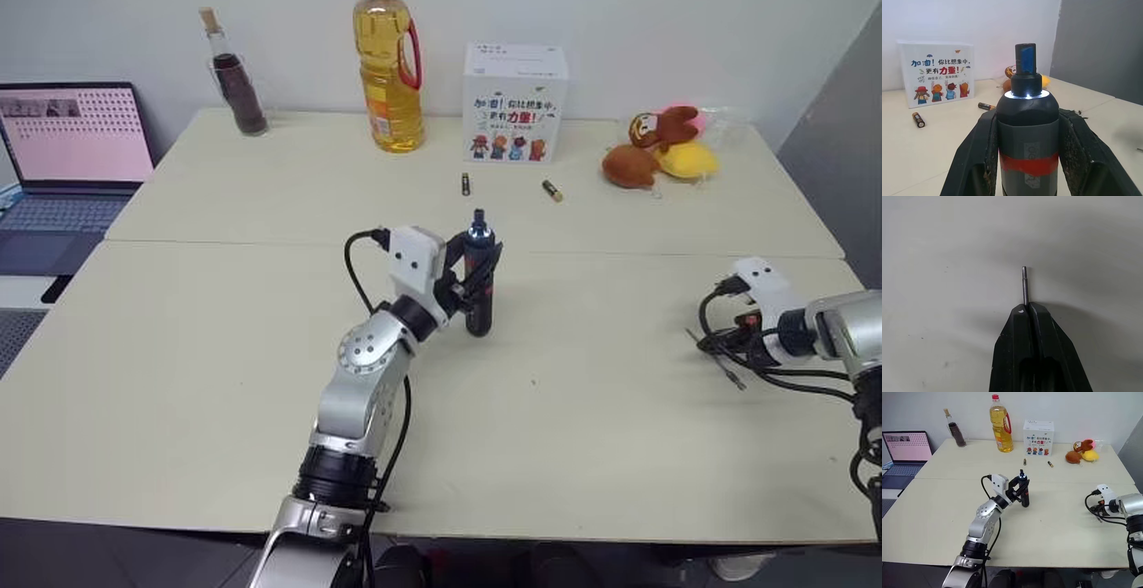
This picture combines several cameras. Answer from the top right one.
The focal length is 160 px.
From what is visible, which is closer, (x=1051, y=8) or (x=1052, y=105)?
(x=1052, y=105)

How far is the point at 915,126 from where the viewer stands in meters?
0.321

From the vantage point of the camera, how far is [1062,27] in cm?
82.1

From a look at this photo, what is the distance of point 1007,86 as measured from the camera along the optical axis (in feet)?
1.677

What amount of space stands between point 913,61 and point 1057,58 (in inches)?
27.83

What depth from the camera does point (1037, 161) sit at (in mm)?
79

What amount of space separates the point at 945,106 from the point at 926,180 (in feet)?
0.755

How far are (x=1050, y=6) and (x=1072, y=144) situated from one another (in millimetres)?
859

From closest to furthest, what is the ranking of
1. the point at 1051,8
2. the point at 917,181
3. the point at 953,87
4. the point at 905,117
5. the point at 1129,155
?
the point at 917,181 → the point at 1129,155 → the point at 905,117 → the point at 953,87 → the point at 1051,8

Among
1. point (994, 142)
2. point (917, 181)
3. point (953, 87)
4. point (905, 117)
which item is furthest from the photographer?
point (953, 87)

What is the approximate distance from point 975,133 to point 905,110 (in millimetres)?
389

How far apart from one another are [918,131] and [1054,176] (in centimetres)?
30.3

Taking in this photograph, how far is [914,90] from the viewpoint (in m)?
0.380

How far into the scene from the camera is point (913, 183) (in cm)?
20.2

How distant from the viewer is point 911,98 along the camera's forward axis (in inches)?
15.06

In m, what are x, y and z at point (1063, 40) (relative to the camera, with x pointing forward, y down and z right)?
(0.834, -0.304, 0.263)

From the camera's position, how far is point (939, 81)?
16.00 inches

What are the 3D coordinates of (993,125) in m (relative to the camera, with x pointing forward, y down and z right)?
(0.080, 0.013, -0.010)

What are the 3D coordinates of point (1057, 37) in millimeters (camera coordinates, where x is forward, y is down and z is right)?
(849, -329, 240)

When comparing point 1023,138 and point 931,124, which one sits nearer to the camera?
point 1023,138

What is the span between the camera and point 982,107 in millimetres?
414

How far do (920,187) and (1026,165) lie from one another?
0.188 meters

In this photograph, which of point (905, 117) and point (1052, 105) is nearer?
point (1052, 105)
